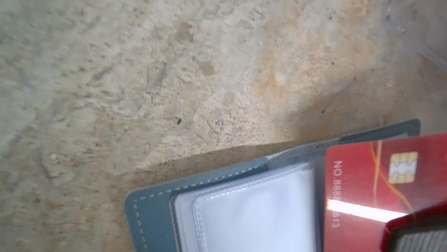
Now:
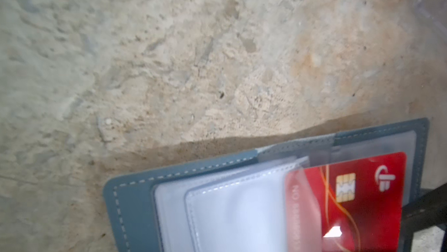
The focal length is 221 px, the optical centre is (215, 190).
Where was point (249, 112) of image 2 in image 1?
[211, 136]
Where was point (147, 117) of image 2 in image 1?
[97, 149]
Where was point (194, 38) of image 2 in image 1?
[145, 64]
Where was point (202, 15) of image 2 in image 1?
[152, 41]
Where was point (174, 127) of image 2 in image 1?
[128, 157]
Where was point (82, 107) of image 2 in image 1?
[23, 144]
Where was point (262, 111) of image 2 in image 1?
[224, 135]
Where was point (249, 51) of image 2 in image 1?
[206, 74]
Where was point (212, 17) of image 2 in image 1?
[163, 41]
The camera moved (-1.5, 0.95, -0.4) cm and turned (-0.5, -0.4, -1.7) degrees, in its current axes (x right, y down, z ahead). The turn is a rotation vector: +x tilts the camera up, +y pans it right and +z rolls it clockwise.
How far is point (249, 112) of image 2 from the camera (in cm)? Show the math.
Same point in image 1: (211, 136)
Lens distortion: small, but non-square pixels can throw off triangulation
Estimated depth ≈ 9.3 cm
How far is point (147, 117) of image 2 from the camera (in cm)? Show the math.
Same point in image 1: (97, 149)
Lens distortion: small
Without the rotation = (97, 149) rotated by (0.5, 0.4, 1.7) degrees = (100, 144)
Shift in x = 100 - 147 = -47 px
Pixels from centre = 100 - 215 = -115 px
Depth = (focal length · move right - pixels from centre · move ahead) / shift = (221 · (-1.5) - (-115) · (-0.4)) / (-47) = (-331.5 - 46) / (-47) = -377.5 / (-47) = 8.0 cm
